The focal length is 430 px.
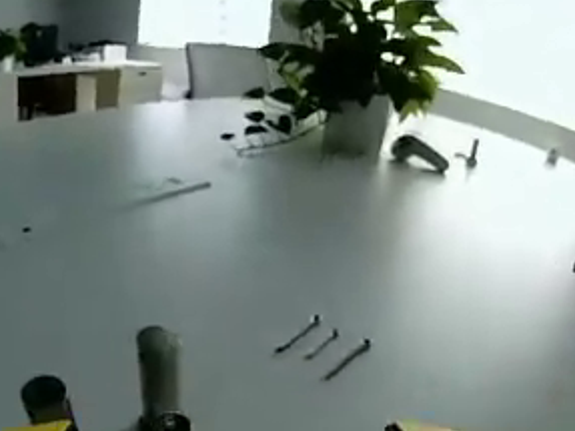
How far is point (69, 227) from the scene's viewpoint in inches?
15.50

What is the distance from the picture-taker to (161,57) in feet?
12.028

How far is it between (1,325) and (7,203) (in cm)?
24.5

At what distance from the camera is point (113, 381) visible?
22.2 centimetres

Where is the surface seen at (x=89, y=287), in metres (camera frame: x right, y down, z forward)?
(-0.155, 0.056, 0.305)

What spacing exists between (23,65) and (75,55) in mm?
520

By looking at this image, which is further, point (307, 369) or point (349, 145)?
point (349, 145)

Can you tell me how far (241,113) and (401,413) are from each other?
3.302 ft

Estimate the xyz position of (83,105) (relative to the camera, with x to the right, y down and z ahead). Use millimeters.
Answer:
(-1661, -947, 3157)

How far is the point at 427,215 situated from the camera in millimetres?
575

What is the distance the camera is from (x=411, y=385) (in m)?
0.259

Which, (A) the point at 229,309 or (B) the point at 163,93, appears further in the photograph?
(B) the point at 163,93

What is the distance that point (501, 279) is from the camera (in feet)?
1.399

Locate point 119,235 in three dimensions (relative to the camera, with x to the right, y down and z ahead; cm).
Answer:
(-16.4, 1.9, 39.3)

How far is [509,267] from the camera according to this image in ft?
1.510

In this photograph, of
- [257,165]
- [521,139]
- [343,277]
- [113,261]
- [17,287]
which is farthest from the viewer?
[521,139]

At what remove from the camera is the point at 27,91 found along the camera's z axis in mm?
3071

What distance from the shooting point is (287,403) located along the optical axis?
23.3 centimetres

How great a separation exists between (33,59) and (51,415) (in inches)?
144.47

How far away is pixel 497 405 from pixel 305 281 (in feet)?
0.629

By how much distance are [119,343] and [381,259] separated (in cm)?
27.2

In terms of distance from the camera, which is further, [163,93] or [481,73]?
[163,93]

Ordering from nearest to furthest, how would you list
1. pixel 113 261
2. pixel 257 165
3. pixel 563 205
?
pixel 113 261 < pixel 257 165 < pixel 563 205
